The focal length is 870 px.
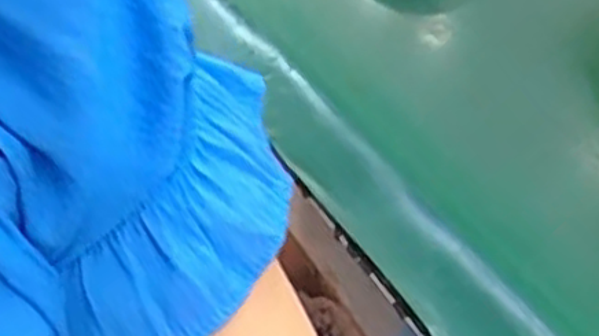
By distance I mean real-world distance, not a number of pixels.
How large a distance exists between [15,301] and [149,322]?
1.44 inches

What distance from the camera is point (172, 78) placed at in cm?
22.5

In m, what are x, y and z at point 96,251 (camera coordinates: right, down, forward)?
(-0.053, 0.022, 0.233)

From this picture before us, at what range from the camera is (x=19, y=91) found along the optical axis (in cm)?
20.2

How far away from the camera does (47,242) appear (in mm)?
223

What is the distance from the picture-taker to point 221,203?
248 millimetres

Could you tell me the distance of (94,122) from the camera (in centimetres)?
21.1

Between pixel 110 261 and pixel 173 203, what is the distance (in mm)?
23

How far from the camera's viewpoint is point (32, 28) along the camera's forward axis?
196mm

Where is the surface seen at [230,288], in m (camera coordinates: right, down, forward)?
(-0.019, 0.033, 0.241)

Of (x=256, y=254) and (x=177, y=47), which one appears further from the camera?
(x=256, y=254)

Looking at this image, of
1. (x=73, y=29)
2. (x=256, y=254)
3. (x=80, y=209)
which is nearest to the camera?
(x=73, y=29)

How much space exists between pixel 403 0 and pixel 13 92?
52.5cm

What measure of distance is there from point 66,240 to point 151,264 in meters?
0.023

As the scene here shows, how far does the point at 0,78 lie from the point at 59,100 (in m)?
0.013

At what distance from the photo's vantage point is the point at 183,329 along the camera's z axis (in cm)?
23.4

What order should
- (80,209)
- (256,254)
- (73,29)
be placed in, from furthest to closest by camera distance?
(256,254), (80,209), (73,29)

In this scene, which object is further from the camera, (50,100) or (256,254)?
(256,254)

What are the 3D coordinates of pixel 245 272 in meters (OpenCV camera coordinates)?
(-0.015, 0.029, 0.247)

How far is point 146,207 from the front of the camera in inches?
9.25

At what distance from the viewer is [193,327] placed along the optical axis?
9.24 inches

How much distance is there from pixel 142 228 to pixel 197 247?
16 mm

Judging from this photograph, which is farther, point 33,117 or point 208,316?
point 208,316
